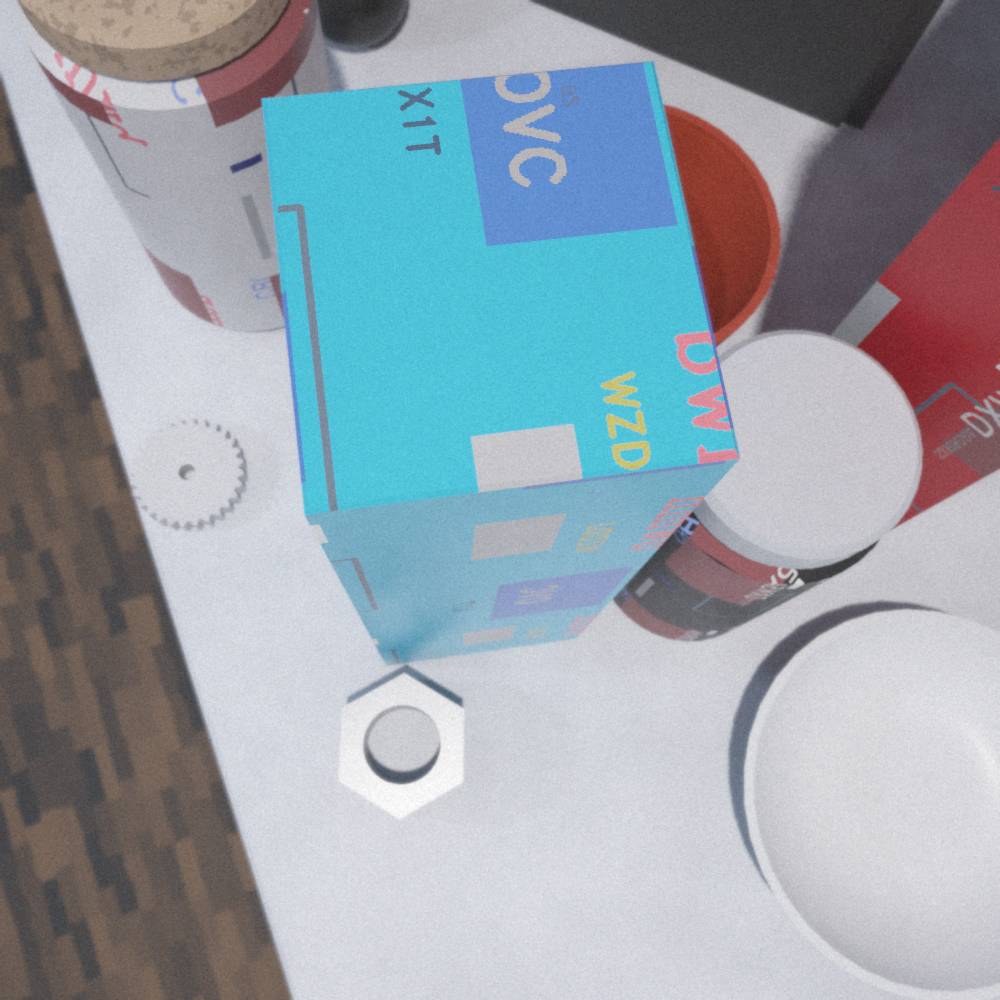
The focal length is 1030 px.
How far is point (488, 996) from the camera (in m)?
0.323
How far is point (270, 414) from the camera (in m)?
0.370
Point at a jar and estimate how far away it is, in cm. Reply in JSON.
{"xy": [785, 487], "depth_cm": 23.3}
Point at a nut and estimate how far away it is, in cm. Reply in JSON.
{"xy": [363, 725], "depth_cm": 32.3}
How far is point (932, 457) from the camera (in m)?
0.276
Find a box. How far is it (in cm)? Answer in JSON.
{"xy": [492, 348], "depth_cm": 15.7}
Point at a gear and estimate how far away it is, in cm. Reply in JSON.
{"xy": [180, 459], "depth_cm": 35.6}
